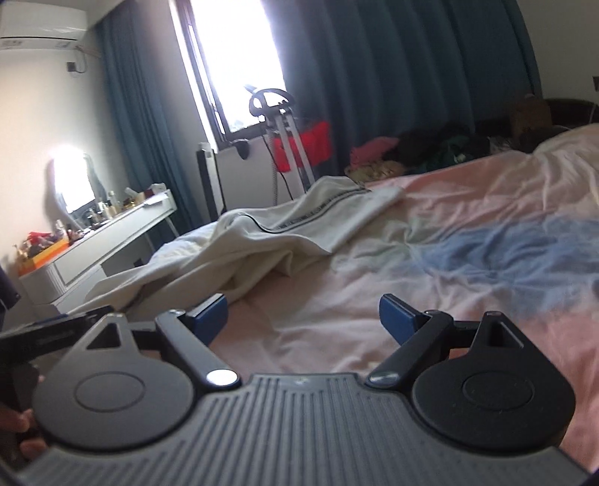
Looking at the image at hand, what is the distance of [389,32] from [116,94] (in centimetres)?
223.6

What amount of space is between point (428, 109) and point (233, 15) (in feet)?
5.11

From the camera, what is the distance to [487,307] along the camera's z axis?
25.9 centimetres

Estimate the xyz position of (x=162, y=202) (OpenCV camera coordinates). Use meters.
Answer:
(-1.060, -0.237, 1.874)

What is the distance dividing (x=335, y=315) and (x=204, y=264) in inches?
8.56

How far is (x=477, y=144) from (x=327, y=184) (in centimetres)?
108.7

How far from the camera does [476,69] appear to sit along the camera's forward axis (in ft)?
4.18

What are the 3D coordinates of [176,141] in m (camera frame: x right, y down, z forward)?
(-1.050, -0.758, 2.014)

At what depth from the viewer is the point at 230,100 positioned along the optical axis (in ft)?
6.05

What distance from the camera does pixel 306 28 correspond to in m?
1.43

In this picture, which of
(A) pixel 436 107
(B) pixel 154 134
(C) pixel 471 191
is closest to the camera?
(C) pixel 471 191

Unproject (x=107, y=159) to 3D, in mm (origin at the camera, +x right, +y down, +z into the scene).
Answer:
(-1701, -648, 1893)

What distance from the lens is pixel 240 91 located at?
1.80 m

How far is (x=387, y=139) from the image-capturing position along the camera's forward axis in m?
1.46

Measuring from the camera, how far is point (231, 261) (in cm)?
42.4

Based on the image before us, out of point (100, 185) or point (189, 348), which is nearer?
point (189, 348)

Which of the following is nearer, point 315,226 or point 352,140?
point 315,226

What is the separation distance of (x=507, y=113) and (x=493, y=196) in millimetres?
1423

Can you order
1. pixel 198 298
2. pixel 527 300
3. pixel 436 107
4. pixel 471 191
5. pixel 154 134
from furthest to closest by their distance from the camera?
1. pixel 154 134
2. pixel 436 107
3. pixel 471 191
4. pixel 198 298
5. pixel 527 300

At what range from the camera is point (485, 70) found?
1258 mm

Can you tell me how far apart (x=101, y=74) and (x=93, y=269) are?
2040 mm

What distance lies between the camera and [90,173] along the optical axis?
1644 mm

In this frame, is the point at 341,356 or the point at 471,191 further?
the point at 471,191
